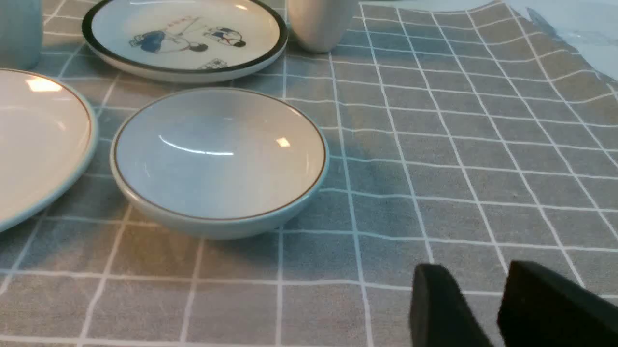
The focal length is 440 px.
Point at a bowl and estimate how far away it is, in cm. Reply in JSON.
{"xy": [219, 159], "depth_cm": 31.5}
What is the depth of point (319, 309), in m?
0.251
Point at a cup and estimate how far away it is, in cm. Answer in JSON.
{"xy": [19, 29], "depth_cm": 36.0}
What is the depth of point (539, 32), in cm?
54.3
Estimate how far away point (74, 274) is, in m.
0.246
